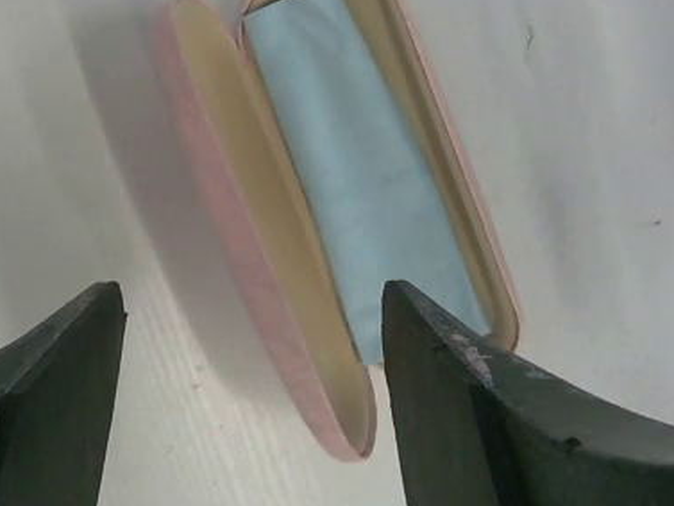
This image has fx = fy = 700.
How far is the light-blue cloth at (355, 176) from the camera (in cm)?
25.5
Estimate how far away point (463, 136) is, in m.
0.296
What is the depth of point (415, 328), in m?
0.115
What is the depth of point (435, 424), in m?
0.102
